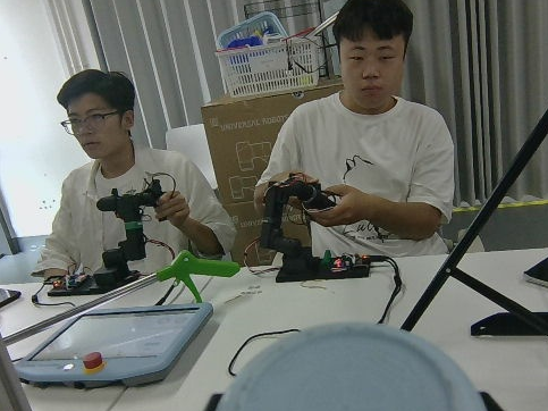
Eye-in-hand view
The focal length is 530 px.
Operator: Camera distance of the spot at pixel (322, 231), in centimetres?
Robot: 150.0 centimetres
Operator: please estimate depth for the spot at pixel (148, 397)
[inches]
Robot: 31.8 inches
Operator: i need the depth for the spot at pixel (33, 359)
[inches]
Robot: 36.3 inches
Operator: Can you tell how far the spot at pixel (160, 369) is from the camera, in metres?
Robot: 0.829 metres
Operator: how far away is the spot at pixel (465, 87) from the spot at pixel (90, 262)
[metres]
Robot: 2.393 metres
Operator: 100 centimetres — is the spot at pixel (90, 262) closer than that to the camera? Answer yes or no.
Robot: no
